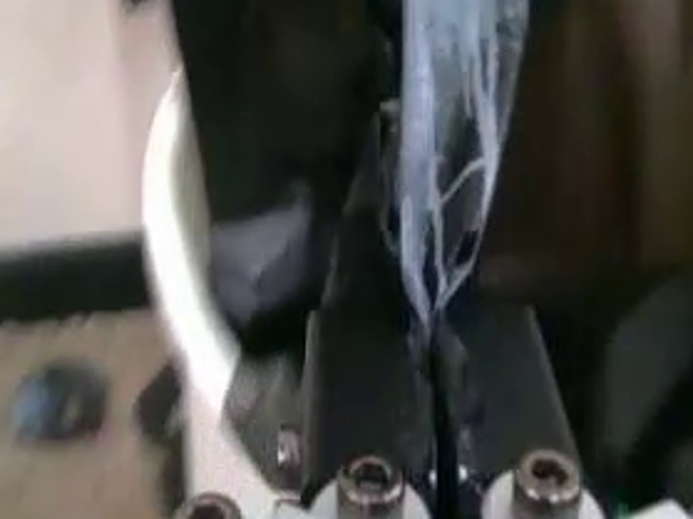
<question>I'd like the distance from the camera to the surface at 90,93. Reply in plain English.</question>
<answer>In camera coordinates, the surface at 90,93 has a depth of 48.9 cm.</answer>
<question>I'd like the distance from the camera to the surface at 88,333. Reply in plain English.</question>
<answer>In camera coordinates, the surface at 88,333 has a depth of 55.6 cm.</answer>
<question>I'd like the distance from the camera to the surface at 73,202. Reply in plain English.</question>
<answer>In camera coordinates, the surface at 73,202 has a depth of 52.1 cm.</answer>
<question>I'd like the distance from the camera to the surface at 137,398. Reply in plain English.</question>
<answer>In camera coordinates, the surface at 137,398 has a depth of 53.0 cm.</answer>
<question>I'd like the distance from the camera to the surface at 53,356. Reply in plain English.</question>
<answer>In camera coordinates, the surface at 53,356 has a depth of 54.0 cm.</answer>
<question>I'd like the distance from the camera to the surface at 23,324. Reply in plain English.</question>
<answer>In camera coordinates, the surface at 23,324 has a depth of 54.7 cm.</answer>
